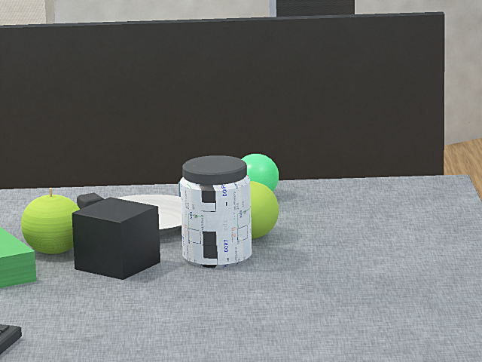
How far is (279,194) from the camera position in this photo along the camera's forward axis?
258.7cm

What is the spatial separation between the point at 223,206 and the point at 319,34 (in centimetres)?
71.1

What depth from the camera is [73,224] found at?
2.306 meters

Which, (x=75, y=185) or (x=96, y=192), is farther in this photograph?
(x=75, y=185)

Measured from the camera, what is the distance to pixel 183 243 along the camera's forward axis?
91.82 inches

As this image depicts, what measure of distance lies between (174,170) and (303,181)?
1.310 feet

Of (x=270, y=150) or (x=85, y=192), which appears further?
(x=270, y=150)

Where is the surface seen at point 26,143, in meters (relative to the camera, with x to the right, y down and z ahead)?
(-0.321, -0.056, 2.978)

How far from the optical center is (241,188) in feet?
7.535

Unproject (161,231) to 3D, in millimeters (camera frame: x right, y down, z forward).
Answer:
(-97, 62, 2429)

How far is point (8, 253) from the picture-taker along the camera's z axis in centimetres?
227.1

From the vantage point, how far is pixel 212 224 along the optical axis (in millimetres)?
2295

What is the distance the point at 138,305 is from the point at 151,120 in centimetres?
80.5

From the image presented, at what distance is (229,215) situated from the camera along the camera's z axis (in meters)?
2.295

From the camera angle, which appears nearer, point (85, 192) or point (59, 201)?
point (59, 201)

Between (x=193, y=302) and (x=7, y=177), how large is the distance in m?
0.850

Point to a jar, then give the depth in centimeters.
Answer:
[215,211], 229.0 centimeters

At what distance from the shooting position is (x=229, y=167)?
230.3cm
